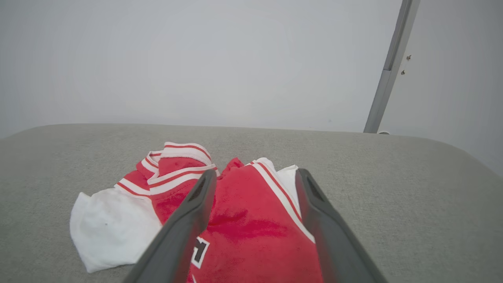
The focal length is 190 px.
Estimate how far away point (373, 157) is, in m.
0.309
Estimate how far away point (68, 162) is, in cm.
34.8
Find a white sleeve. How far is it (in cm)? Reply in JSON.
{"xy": [116, 225], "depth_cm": 18.7}
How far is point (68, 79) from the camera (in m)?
0.577
